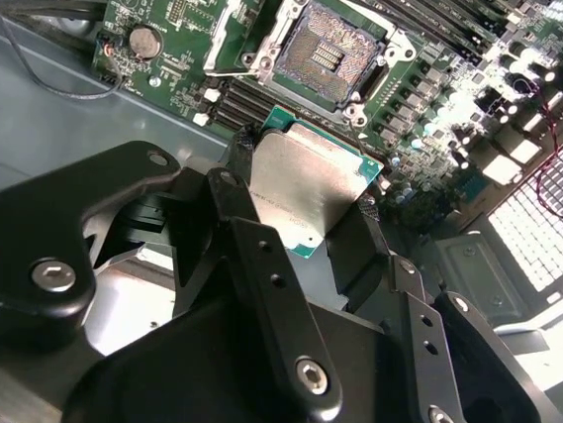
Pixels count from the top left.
distance from the spot at pixel [347, 348] to the cpu cover at pixel [234, 25]? [centimeters] Answer: ~23.3 cm.
Checking: how far is the round coin battery at pixel [144, 43] from my camera right now? [centimeters] Answer: ~25.7 cm.
From the camera, how far is the cpu cover at pixel [234, 25]? [centimeters] Answer: ~25.5 cm.
